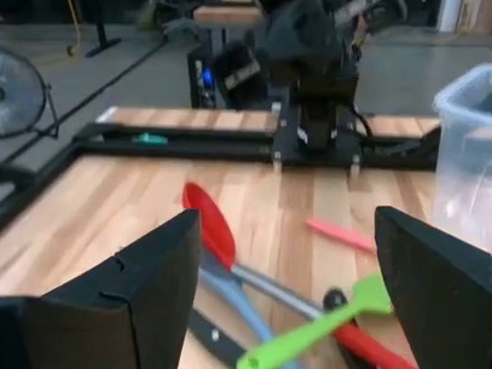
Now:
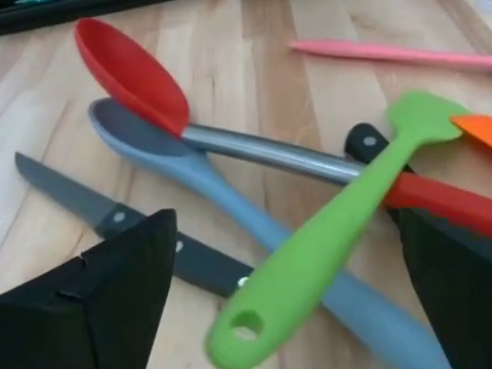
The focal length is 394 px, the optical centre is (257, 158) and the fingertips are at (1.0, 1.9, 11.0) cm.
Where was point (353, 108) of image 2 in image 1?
[336, 276]
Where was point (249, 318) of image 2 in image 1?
[253, 362]
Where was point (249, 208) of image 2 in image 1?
[259, 322]
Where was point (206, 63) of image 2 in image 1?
[250, 218]
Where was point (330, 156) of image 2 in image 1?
[313, 304]
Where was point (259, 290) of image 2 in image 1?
[258, 352]
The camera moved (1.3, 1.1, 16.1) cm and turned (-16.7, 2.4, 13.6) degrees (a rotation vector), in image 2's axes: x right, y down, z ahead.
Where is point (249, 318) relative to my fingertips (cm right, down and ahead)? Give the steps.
In image 1: (253, 362)
Lens distortion: small
With the camera's turn undone = (253, 362) rotated by (16.7, -2.4, -13.6) degrees = (268, 231)
Parallax in y = 231 - 318 = -87 px
Pixels from centre = 231 - 158 = 73 px
Depth = (focal length · move down - pixels from centre · move ahead) / parallax = (394 · 1.1 - 73 · 16.1) / (-87) = (433.4 - 1175.3) / (-87) = -741.9 / (-87) = 8.5 cm
Right of the camera = (x - centre x) · depth / focal length = (249 - 257) · 8.5 / 394 = -0.2 cm
Down from the camera = (y - centre y) · depth / focal length = (318 - 158) · 8.5 / 394 = 3.5 cm
From the fingertips = (right, down, depth) - fingertips = (-0.2, 3.5, 8.5) - (1.0, 1.9, 11.0) = (-1.2, 1.6, -2.5) cm
Would closing now pinch that exact spot? maybe
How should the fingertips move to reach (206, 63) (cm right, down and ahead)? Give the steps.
In image 1: (250, 218)
Lens distortion: small
With the camera's turn undone = (250, 218) rotated by (16.7, -2.4, -13.6) degrees = (234, 105)
Parallax in y = 105 - 63 = 42 px
Pixels from centre = 105 - 158 = -53 px
Depth = (focal length · move down - pixels from centre · move ahead) / parallax = (394 · 1.1 - (-53) · 16.1) / 42 = (433.4 - (-853.3)) / 42 = 1286.7 / 42 = 30.6 cm
Right of the camera = (x - centre x) · depth / focal length = (206 - 257) · 30.6 / 394 = -4.0 cm
Down from the camera = (y - centre y) · depth / focal length = (63 - 158) · 30.6 / 394 = -7.4 cm
From the fingertips = (right, down, depth) - fingertips = (-4.0, -7.4, 30.6) - (1.0, 1.9, 11.0) = (-5.0, -9.3, 19.6) cm
Would closing now pinch that exact spot? no
